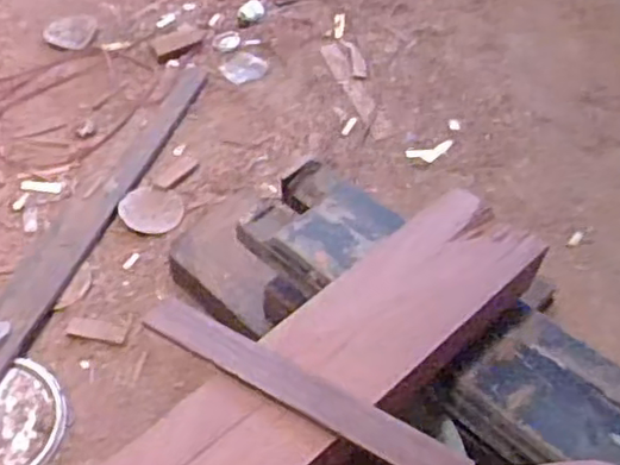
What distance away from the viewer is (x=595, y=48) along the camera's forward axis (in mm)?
1266

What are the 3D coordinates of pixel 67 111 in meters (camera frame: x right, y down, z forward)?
(-0.393, -0.195, 1.237)

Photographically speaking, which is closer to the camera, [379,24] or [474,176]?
[474,176]

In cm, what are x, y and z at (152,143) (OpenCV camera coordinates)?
(-24.1, -13.5, 117.7)

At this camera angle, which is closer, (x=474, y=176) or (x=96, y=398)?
(x=96, y=398)

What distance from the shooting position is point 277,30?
1354 millimetres

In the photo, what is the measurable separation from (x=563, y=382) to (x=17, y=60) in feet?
3.40

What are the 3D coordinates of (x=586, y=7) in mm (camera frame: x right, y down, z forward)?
(436, -355, 1308)

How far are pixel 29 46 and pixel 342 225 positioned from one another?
78.8 centimetres

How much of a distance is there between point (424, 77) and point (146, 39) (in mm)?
478

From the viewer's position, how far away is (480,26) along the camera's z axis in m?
1.39

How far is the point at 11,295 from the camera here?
0.98m

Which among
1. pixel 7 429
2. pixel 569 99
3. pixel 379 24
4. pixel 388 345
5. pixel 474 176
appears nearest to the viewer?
pixel 388 345

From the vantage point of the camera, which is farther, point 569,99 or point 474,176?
point 569,99

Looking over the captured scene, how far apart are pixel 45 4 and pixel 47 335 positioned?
71.4 cm

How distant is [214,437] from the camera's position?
1.907 feet

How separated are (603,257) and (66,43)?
929mm

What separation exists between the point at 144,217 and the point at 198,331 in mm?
487

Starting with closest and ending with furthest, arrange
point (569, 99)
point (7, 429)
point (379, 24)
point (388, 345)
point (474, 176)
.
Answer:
point (388, 345) → point (7, 429) → point (474, 176) → point (569, 99) → point (379, 24)

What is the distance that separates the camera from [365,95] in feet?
4.23

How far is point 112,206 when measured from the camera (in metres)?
1.09

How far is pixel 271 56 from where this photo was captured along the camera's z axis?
4.303 feet

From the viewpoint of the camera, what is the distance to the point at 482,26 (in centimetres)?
138.6
